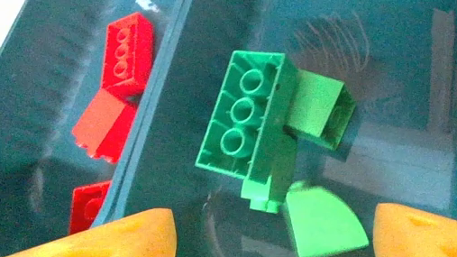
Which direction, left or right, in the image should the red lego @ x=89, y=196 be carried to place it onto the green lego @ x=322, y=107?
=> right
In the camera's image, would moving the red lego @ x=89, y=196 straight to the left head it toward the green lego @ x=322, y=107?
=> no
